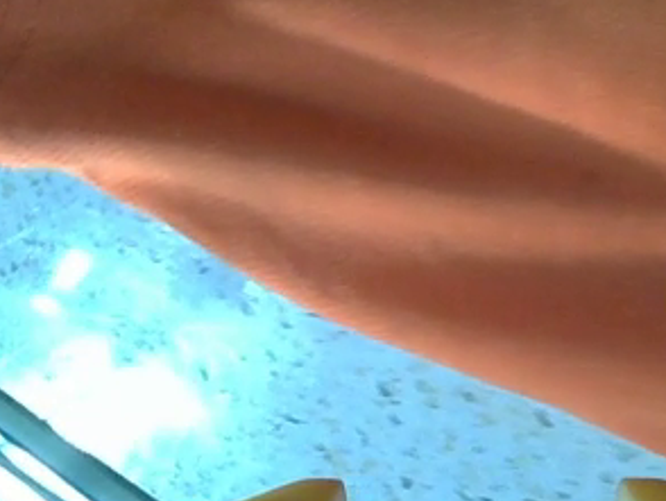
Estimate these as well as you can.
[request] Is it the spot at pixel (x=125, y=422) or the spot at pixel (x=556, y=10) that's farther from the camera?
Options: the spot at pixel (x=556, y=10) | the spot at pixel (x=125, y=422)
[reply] the spot at pixel (x=125, y=422)
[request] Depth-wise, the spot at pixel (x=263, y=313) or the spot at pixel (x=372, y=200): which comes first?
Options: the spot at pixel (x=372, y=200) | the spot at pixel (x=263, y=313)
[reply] the spot at pixel (x=372, y=200)
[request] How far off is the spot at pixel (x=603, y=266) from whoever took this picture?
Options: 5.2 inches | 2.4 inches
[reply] 5.2 inches
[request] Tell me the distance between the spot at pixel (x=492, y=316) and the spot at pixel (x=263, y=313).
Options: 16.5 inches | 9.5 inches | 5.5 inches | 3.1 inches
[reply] 3.1 inches
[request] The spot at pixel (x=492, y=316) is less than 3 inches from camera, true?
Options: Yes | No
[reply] No
